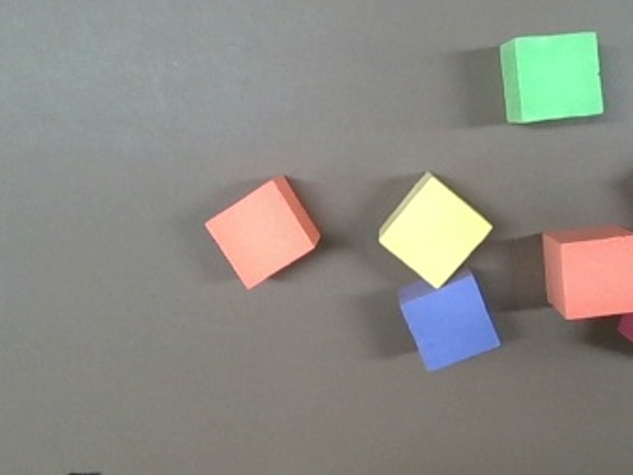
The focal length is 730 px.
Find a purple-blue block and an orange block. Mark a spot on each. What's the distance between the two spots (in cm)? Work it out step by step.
Purple-blue block: at (447, 318), depth ≈ 55.2 cm
Orange block: at (266, 230), depth ≈ 54.2 cm
Difference across the image ≈ 15.2 cm
Depth difference = 55.2 - 54.2 = 1.0 cm
Distance = √(difference across the image² + depth difference²) = √(15.2² + 1.0²) = 15.2 cm
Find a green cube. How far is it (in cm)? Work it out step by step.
Position in the image: (551, 71)
Opposite edges: (504, 81), (597, 72)
Size in the image = √((597 - 504)² + (81 - 72)²) = 93 px
Real size ≈ 6.6 cm
Distance = focal length × real size / size in the image = 730 × 6.6 / 93 = 51.8 cm
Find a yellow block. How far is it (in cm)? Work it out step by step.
Position in the image: (436, 230)
Opposite edges: (401, 204), (465, 259)
Size in the image = √((465 - 401)² + (259 - 204)²) = 84 px
Real size ≈ 6.3 cm
Distance = focal length × real size / size in the image = 730 × 6.3 / 84 = 54.8 cm
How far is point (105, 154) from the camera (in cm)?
59.2
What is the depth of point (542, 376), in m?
0.621
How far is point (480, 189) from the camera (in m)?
0.596
